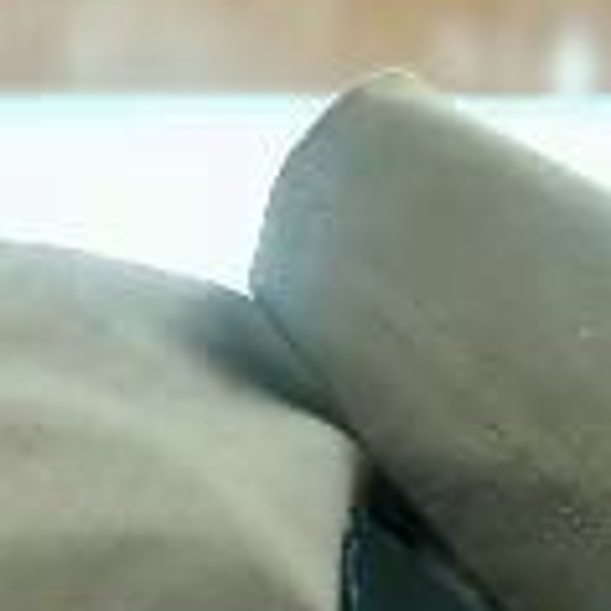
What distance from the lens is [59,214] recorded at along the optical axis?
0.78m

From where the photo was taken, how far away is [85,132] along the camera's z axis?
2.721ft

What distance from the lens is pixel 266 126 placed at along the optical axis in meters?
0.88

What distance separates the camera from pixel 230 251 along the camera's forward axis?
2.639ft

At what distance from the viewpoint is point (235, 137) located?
0.87m
